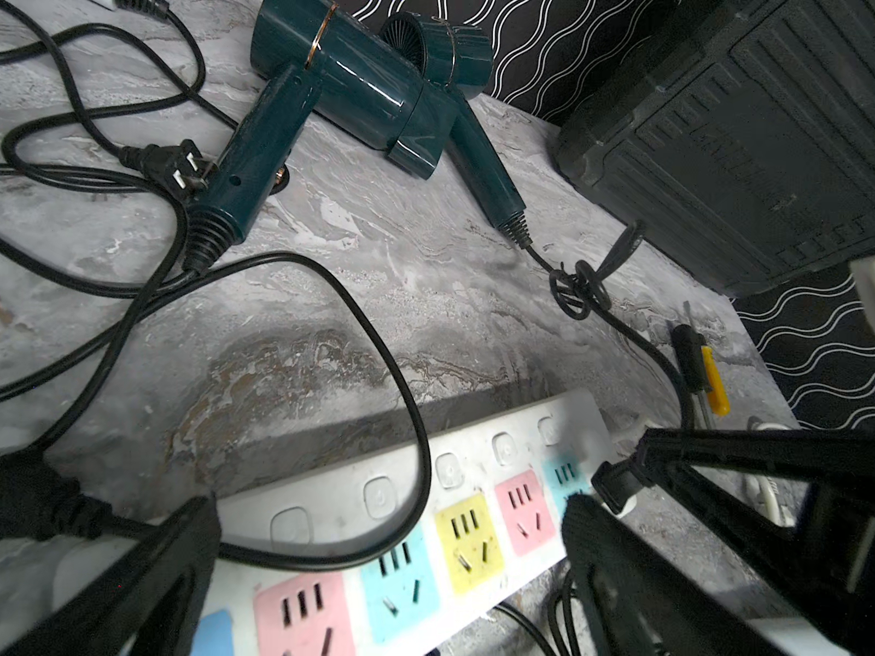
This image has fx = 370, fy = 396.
**Question:** Of the black plug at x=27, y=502 or the dark green blow dryer, which one would someone be wrong to call the one on the left in this photo?
**Answer:** the dark green blow dryer

**Question:** To slide the black plug away from the centre of the photo, which side of it should you push on, left or right?
**Answer:** right

**Question:** If you cropped rows off the top of the photo one at a time, which of the black plug or the dark green blow dryer would disappear first?
**Answer:** the dark green blow dryer

**Question:** Of the black plug and the dark green blow dryer, is the dark green blow dryer the one that isn't nearer the camera?
**Answer:** yes

**Question:** First claim: the black plug is closer to the camera than the dark green blow dryer. Second claim: the dark green blow dryer is closer to the camera than the black plug. Which should be rejected, the second claim or the first claim?
**Answer:** the second claim

**Question:** If you slide a card upward over the picture from the bottom, which of the black plug or the dark green blow dryer disappears sooner?
**Answer:** the black plug

